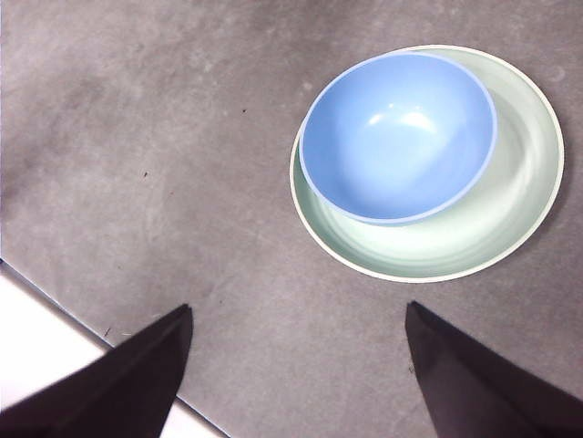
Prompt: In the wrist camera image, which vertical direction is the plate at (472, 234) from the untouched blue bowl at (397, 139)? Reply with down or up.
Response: down

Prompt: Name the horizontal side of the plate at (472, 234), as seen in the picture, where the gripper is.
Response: left

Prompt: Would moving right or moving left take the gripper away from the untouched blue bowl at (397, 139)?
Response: left

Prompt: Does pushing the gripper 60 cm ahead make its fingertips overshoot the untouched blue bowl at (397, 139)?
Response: yep

